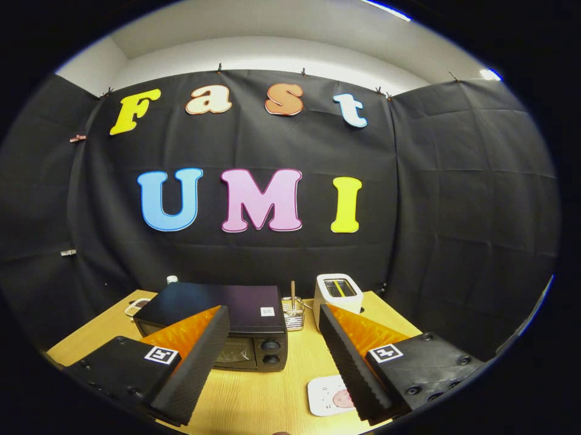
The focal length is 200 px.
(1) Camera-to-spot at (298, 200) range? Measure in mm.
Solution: 930 millimeters
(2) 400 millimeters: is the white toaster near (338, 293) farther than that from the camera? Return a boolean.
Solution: true
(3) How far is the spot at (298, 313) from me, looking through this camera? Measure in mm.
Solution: 589 millimeters
